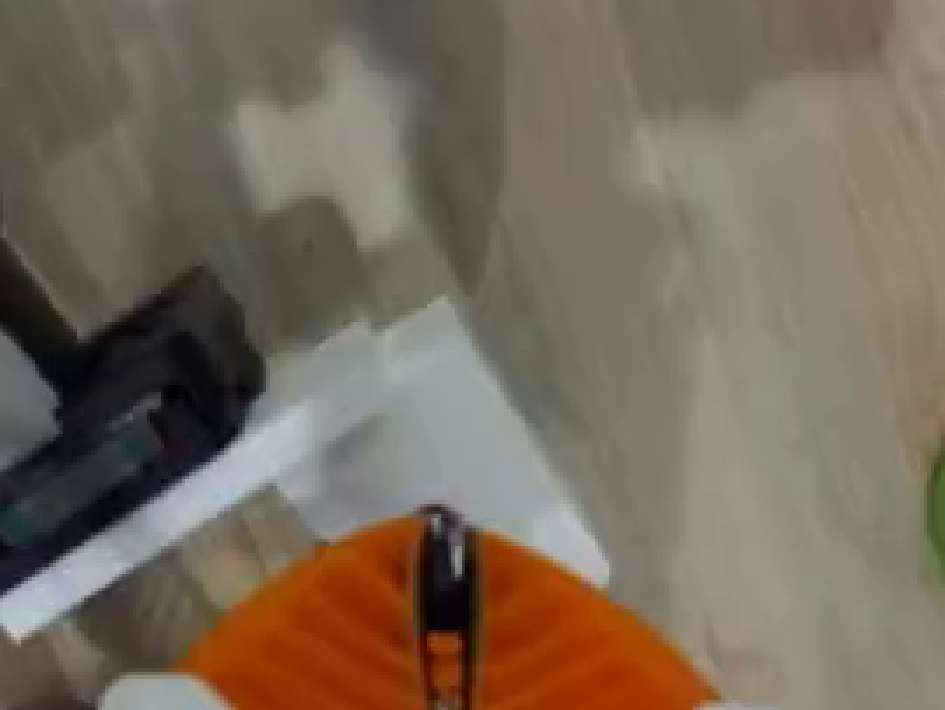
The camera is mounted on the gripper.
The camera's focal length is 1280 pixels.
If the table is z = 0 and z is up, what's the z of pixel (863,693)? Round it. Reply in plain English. Pixel (863,693) is 0 cm above the table.
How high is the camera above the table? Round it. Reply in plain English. The camera is 38 cm above the table.
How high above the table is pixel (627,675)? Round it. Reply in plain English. Measured up from the table, pixel (627,675) is at 28 cm.
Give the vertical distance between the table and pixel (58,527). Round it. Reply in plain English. Measured up from the table, pixel (58,527) is at 20 cm.
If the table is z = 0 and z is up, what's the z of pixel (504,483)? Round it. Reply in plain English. Relative to the table, the height of pixel (504,483) is 18 cm.
